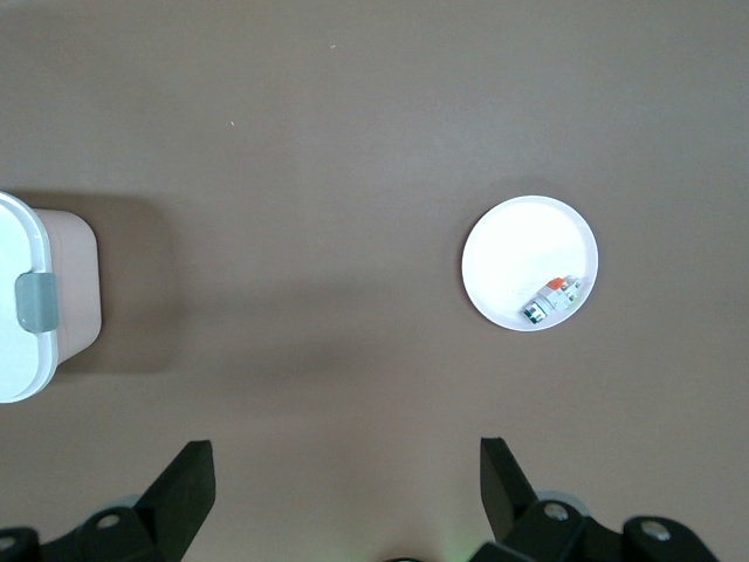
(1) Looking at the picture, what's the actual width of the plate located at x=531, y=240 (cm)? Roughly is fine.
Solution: ~18 cm
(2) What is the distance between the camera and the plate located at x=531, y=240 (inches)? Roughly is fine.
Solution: ~24 in
